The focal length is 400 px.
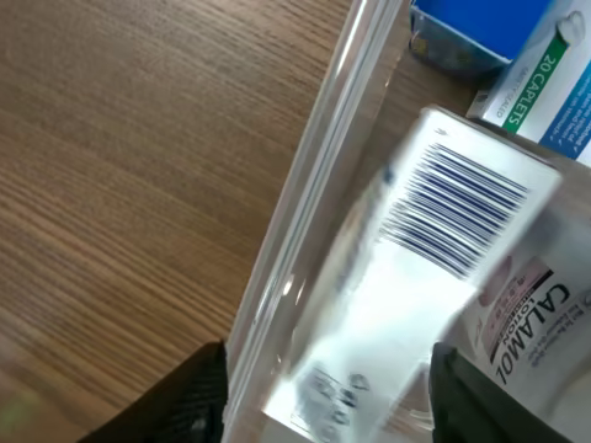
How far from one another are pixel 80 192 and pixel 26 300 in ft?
0.280

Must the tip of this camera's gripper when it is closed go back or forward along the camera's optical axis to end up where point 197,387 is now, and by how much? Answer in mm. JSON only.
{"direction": "back", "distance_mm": 17}

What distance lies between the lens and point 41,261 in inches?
9.43

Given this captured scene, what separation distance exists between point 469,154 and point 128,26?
0.167 metres

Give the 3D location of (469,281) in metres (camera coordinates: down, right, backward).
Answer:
(0.016, 0.047, -0.103)

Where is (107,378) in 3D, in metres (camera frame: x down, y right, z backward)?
(0.097, -0.116, -0.257)

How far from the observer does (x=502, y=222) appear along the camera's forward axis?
0.095m

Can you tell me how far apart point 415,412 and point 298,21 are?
0.668 ft

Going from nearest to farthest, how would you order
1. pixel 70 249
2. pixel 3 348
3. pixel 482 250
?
pixel 482 250 → pixel 70 249 → pixel 3 348

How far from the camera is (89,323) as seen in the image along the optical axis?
246mm

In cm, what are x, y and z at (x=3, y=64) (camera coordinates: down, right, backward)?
(-7.7, -14.2, -20.7)

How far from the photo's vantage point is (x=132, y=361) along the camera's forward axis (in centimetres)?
24.8

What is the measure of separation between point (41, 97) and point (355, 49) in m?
0.156

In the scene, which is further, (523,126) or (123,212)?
(123,212)

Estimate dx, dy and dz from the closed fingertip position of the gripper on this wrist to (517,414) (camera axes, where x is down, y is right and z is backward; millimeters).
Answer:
(-4, 27, 36)

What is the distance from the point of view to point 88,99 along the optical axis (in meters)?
0.202

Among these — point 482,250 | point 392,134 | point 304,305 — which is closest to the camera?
point 482,250

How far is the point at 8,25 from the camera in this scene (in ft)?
0.657

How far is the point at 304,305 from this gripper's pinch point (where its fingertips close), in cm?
11.5

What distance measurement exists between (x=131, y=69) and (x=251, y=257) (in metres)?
0.106

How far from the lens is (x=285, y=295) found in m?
0.211

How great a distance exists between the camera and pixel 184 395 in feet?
0.235

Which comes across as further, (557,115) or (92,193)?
(92,193)

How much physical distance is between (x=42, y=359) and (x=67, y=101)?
16.5 centimetres

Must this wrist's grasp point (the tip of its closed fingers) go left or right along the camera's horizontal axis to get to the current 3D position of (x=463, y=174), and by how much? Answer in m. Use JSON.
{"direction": "right", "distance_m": 0.033}

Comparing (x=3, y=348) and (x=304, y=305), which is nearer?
(x=304, y=305)

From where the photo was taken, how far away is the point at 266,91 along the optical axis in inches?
7.12
